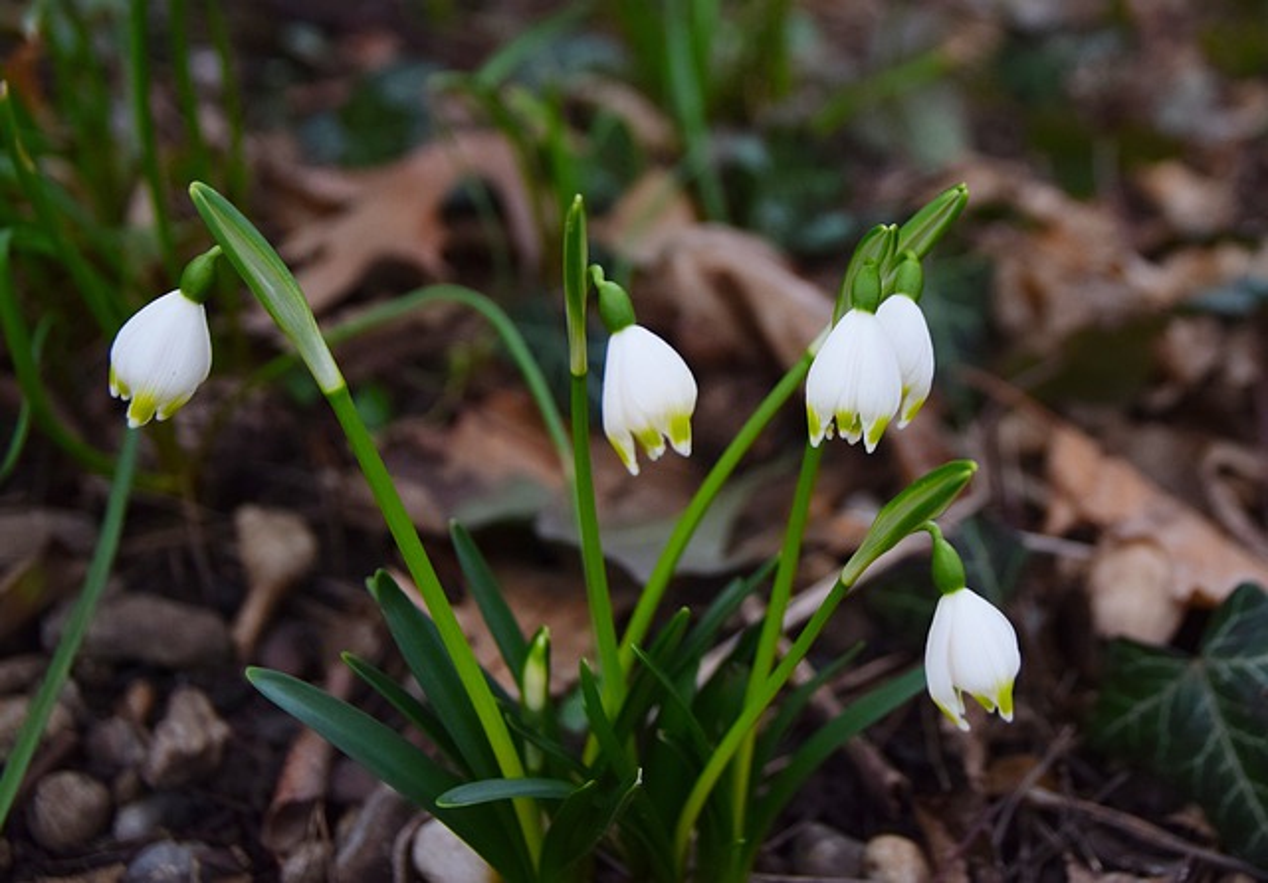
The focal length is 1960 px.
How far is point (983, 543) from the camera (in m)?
0.451
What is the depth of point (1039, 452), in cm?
54.2
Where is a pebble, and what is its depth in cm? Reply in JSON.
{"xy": [151, 632], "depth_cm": 44.1}
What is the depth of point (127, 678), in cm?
43.8
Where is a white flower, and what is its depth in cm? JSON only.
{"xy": [646, 396], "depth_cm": 31.4}
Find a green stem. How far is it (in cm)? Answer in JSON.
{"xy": [436, 604], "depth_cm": 33.5}
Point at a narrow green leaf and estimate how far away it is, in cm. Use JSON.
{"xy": [389, 761], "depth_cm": 35.0}
